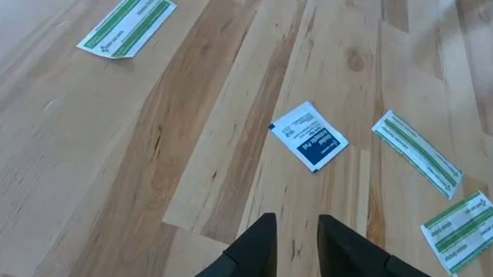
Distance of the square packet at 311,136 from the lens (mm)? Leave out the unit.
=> 248
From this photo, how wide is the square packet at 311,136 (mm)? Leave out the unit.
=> 51
